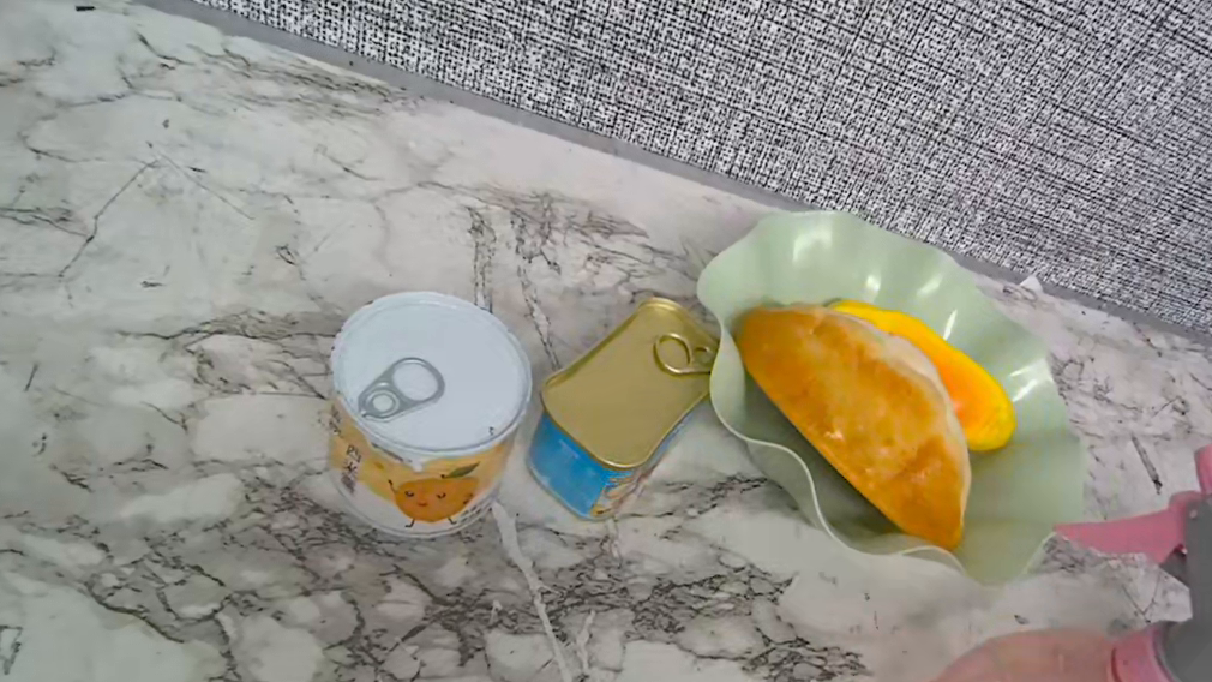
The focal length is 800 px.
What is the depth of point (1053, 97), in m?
0.54
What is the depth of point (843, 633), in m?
0.38
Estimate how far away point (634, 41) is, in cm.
49.0
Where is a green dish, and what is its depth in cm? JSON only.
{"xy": [816, 257], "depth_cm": 46.8}
